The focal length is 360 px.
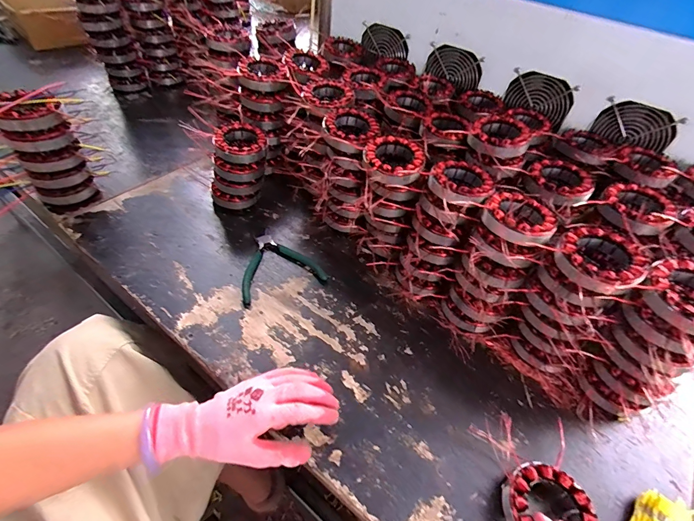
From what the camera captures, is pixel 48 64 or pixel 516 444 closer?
pixel 516 444

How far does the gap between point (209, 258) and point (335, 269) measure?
0.685 feet

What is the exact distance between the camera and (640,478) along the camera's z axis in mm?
416

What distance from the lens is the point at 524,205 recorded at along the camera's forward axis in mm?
477

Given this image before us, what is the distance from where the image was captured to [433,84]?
71.0cm

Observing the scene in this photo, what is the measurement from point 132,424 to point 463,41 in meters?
0.78

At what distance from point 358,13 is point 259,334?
2.303ft

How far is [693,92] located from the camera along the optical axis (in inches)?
21.19

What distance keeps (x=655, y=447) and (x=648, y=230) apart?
0.28 metres

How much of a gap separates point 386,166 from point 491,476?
15.73 inches

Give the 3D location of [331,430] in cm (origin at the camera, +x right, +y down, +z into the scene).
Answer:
(-1.8, 20.0, 41.9)

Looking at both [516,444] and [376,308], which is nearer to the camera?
[516,444]

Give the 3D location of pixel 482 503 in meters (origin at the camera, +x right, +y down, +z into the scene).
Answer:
(0.147, 0.264, 0.386)

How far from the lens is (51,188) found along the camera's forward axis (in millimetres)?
590

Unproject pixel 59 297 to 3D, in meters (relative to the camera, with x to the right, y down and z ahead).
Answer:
(-0.916, 0.118, 1.133)

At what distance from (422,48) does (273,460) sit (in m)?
0.75

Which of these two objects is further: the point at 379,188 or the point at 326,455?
the point at 379,188

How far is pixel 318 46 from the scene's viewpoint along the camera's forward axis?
86.8 centimetres

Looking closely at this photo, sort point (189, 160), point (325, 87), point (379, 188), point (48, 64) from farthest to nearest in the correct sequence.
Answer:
point (48, 64)
point (189, 160)
point (325, 87)
point (379, 188)

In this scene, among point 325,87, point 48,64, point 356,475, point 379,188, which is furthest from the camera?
point 48,64

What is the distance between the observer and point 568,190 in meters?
0.48

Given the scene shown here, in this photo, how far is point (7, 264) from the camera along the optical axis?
1253mm

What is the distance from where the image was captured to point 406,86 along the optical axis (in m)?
0.70
